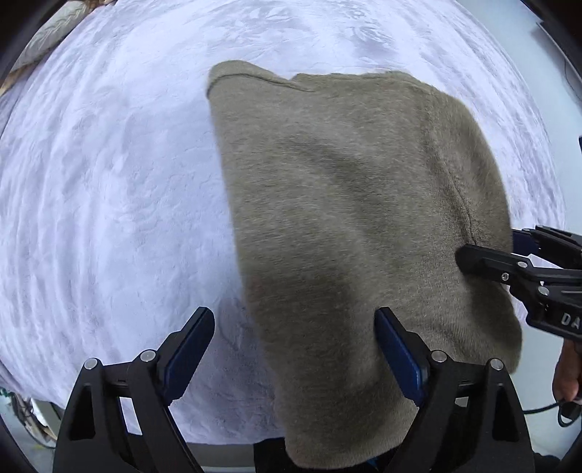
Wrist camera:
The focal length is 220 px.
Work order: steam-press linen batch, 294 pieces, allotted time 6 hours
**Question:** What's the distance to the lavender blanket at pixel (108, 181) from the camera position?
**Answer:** 16.3 cm

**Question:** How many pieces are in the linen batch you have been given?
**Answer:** 294 pieces

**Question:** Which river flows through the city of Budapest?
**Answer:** The Danube flows through Budapest.

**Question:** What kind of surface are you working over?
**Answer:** A pale, wrinkled sheet

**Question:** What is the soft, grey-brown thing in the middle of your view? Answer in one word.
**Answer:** Fabric

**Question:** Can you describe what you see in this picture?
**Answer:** A crumpled grey-brown piece of fabric lies on a pale, wrinkled covering, with black gripper fingers at the bottom and another black gripper at the right.

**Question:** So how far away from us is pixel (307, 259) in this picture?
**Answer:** 11.5 cm

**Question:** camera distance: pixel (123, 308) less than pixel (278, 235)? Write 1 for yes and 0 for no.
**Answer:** 0

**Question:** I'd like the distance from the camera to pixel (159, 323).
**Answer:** 15.6 cm

